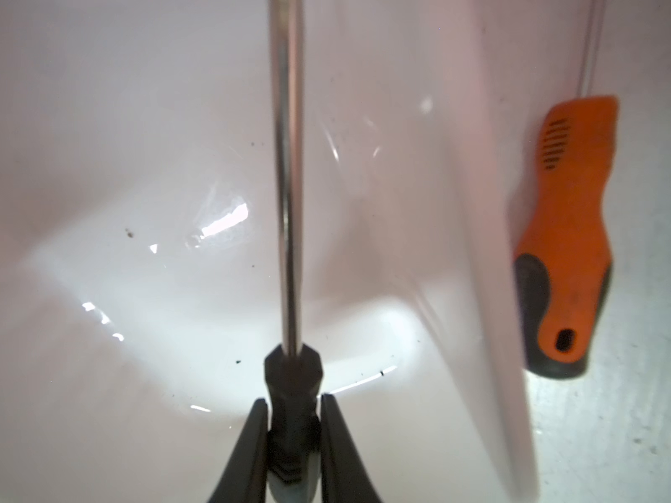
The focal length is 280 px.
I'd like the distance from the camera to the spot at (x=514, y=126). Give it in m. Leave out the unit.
0.108
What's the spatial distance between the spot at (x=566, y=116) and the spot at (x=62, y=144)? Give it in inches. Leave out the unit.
6.5
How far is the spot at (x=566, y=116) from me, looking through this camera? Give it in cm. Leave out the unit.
9.8
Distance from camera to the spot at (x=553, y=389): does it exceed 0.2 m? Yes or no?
No
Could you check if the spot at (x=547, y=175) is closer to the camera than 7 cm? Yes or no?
No
